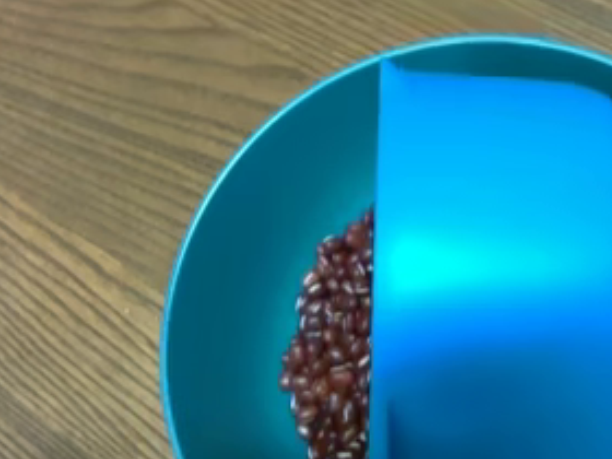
<question>How far does the camera sit from the small blue scoop @ 521,276? In centimetres, please.</question>
<answer>9.4 centimetres.</answer>
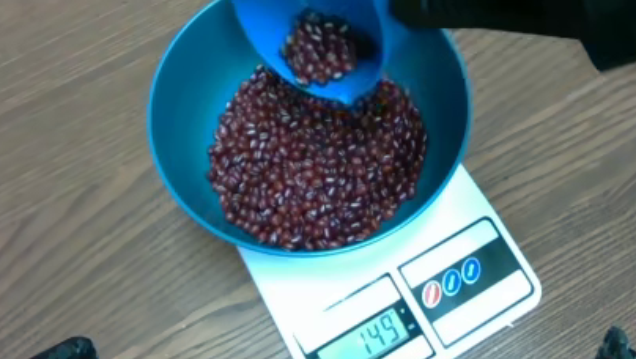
<question>How far does the camera sit from the spot at pixel 271,333? In centimetres, please.</question>
<answer>32.2 centimetres.</answer>
